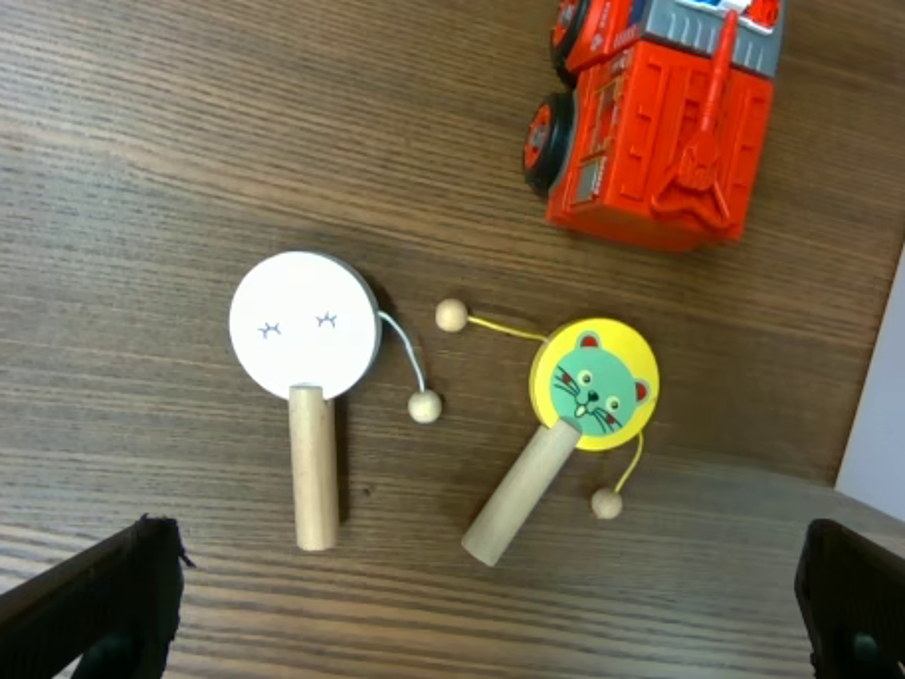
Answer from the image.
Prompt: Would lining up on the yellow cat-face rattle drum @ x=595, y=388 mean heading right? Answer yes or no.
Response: Yes.

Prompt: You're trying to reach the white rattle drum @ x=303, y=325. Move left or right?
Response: Left.

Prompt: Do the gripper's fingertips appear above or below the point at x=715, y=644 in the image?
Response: Above.

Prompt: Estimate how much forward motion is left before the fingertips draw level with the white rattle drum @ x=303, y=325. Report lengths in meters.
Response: 0.12 m.

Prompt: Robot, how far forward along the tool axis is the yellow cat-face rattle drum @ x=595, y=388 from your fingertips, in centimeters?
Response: 13 cm.

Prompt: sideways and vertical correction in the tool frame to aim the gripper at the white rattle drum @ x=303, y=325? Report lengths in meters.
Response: Left 0.06 m, down 0.02 m.

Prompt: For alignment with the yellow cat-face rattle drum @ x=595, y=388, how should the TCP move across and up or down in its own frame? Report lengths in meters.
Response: Right 0.04 m, down 0.06 m.

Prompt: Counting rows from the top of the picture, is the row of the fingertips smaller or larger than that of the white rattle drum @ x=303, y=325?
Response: Larger.

